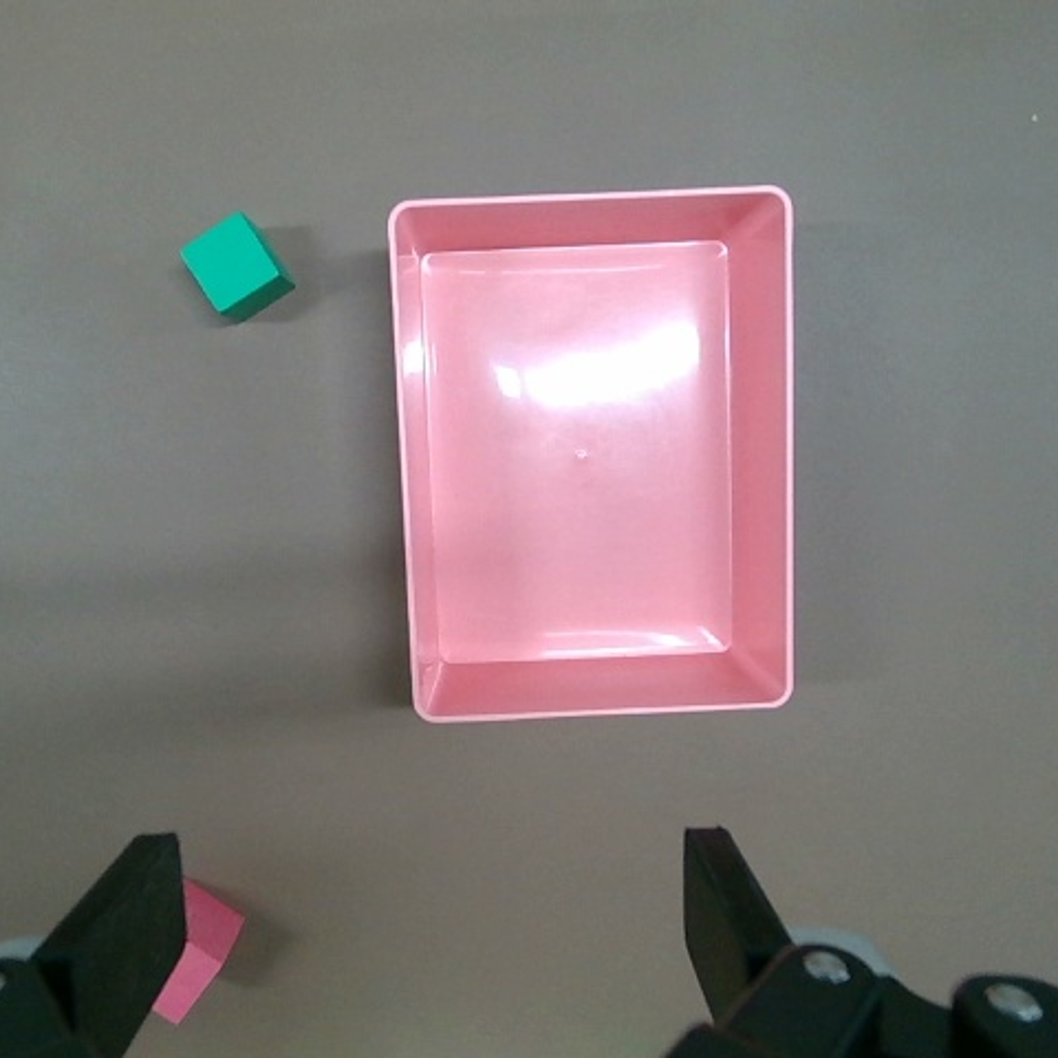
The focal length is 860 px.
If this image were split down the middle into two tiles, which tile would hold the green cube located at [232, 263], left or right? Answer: Left.
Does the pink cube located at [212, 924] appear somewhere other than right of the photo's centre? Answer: Yes.
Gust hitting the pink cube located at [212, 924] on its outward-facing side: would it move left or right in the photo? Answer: Right.
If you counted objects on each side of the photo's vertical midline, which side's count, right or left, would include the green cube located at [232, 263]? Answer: Left.
